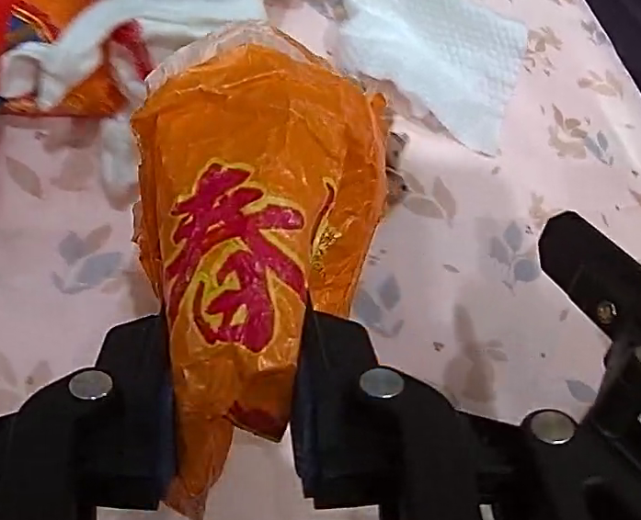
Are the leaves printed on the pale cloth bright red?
No, they are grey and beige.
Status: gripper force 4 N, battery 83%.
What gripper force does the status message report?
The reported gripper force is 4 N.
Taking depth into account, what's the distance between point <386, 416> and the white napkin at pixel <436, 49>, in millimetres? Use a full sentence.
A straight line from point <386, 416> to the white napkin at pixel <436, 49> would be 214 mm long.
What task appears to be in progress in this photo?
Gripping a crumpled wrapper
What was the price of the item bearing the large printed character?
The price of that item cannot be determined from the photo.
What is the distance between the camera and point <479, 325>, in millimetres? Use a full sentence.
From the lens, point <479, 325> is about 203 mm away.
